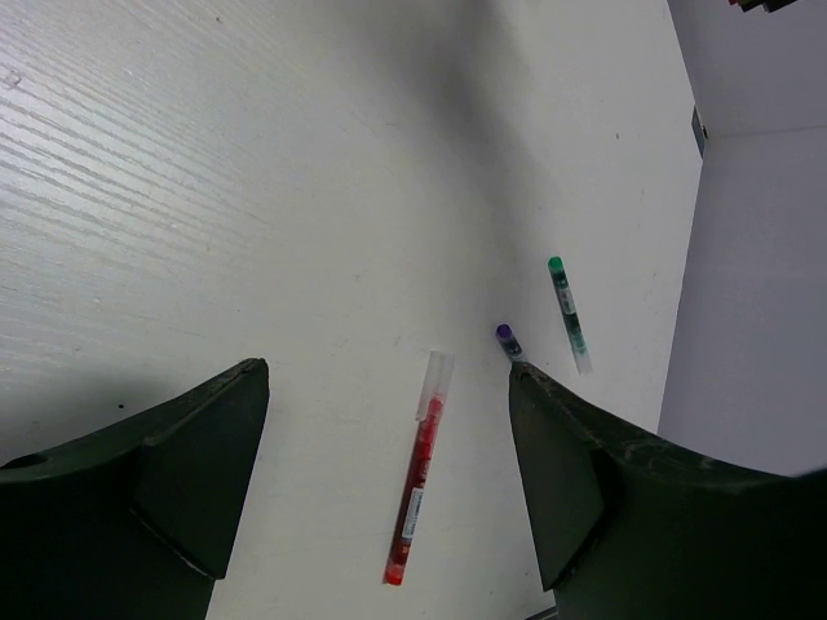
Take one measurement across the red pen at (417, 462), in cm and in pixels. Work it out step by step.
Actual size ~ 14.1 cm
Edges: (389, 582), (443, 354)
Apparent size = sqrt((443 - 389)**2 + (582 - 354)**2) = 234 px
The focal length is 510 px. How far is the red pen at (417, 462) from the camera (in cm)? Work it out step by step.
Distance from the camera = focal length * actual size / apparent size = 510 * 14.1 / 234 = 30.7 cm
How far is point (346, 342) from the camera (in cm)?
25.8
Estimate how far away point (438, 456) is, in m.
0.329
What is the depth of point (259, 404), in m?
0.145
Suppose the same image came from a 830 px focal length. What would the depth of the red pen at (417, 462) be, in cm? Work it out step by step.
Distance from the camera = focal length * actual size / apparent size = 830 * 14.1 / 234 = 50.0 cm
